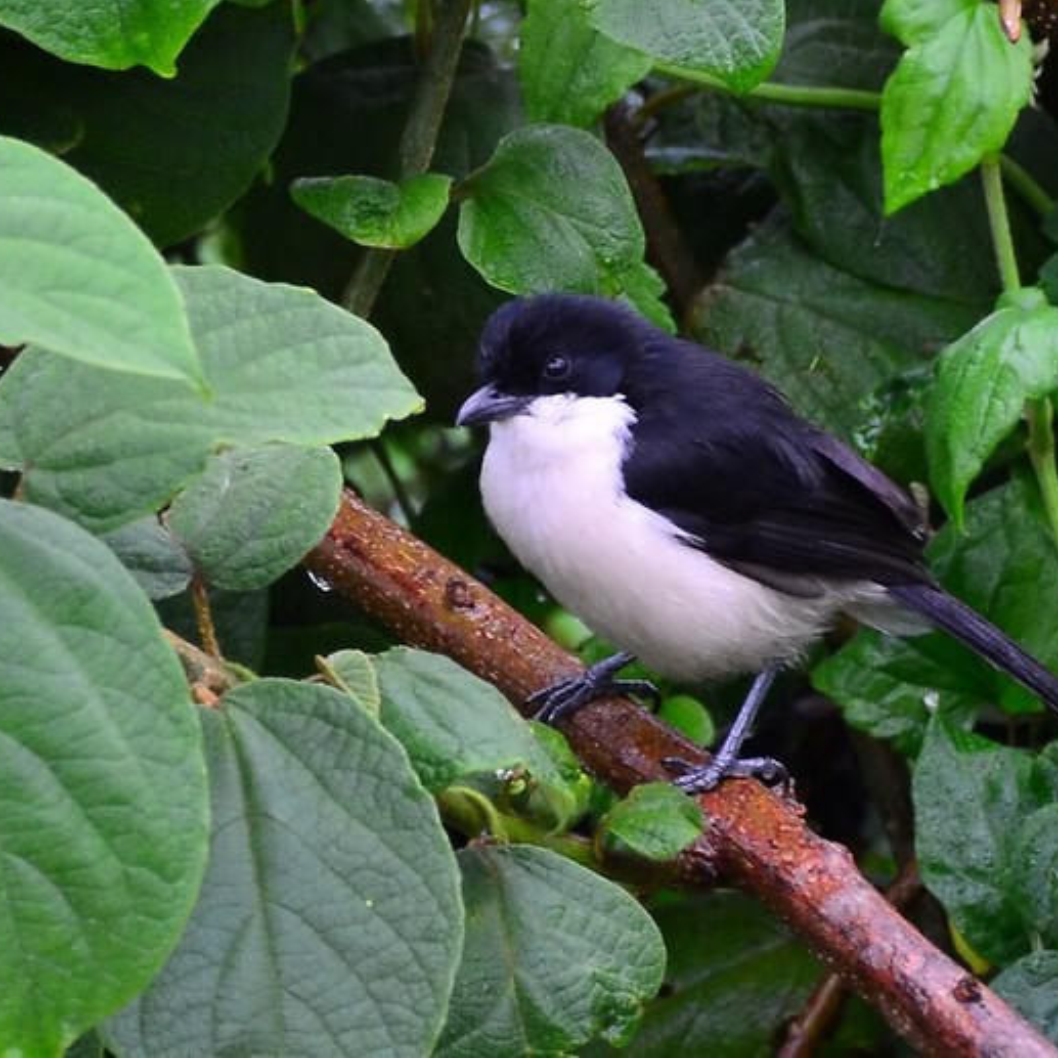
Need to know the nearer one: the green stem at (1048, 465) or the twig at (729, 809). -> twig
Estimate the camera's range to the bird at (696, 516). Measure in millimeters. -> 812
